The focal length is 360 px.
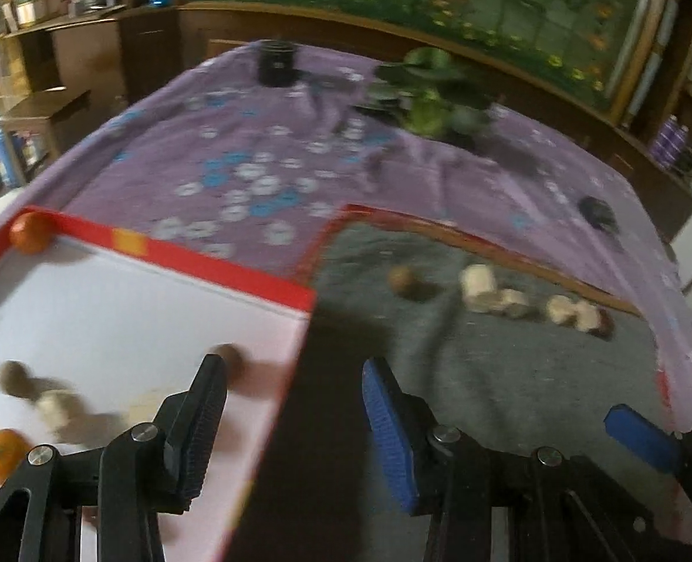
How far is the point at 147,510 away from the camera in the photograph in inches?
1.99

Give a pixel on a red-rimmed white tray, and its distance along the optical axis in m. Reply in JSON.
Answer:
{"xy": [203, 264], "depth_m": 0.214}

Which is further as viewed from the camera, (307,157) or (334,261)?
(307,157)

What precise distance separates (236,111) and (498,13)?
1.208 m

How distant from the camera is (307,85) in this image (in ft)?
1.568

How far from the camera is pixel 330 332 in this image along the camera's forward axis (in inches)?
9.01

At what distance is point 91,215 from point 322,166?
22.6 cm

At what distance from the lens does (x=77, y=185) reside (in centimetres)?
26.9

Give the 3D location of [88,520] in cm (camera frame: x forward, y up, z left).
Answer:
(11.2, -11.8, 11.8)

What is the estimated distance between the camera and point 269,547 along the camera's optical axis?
139 millimetres

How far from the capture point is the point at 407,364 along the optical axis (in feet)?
0.735

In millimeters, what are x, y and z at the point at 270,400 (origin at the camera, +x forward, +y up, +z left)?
(185, -65, 40)

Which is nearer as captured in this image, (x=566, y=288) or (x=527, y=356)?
(x=527, y=356)

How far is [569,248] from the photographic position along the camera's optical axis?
35.2 centimetres

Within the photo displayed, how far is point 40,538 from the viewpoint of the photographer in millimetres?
34

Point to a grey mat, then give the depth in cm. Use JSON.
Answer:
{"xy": [503, 384], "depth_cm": 23.3}

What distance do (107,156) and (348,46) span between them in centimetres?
110.8

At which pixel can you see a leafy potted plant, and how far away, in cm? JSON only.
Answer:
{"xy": [432, 97], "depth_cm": 39.4}

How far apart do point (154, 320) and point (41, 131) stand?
1.258 m

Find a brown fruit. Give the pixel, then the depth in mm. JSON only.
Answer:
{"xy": [403, 281], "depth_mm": 249}

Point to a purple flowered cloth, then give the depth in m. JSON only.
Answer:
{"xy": [239, 155], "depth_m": 0.340}

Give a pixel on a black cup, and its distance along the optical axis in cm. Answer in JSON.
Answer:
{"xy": [277, 64], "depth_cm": 44.3}

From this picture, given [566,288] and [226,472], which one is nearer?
[226,472]
